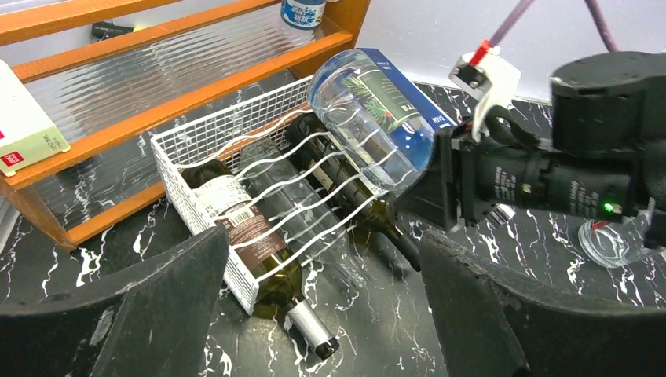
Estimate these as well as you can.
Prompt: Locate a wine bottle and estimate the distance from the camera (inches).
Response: column 368, row 111, 14.9 in

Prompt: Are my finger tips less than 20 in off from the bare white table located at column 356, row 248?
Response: no bare white table visible

